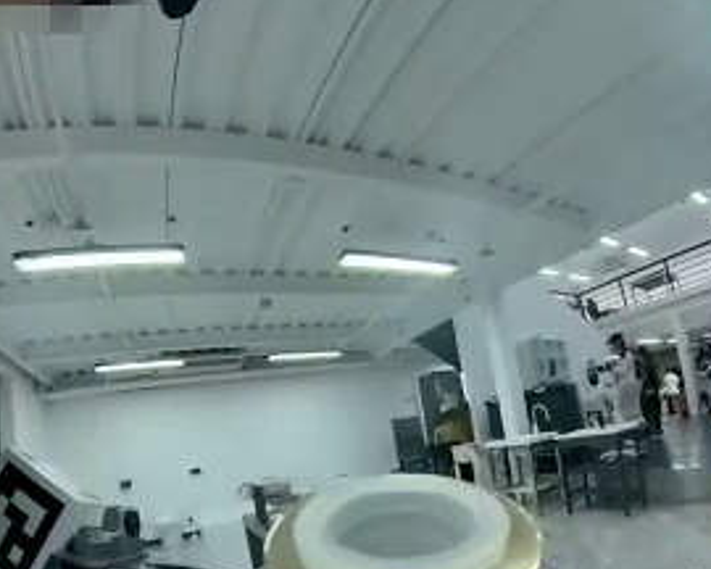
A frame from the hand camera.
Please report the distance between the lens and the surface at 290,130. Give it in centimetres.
around 250.0 cm

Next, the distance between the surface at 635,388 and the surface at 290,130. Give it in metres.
around 3.991 m

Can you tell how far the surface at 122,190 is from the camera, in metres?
around 2.649 m

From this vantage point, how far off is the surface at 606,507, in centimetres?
around 284.4 cm

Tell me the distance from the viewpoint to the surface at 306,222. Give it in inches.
around 137.9 in

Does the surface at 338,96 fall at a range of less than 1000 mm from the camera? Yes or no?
no

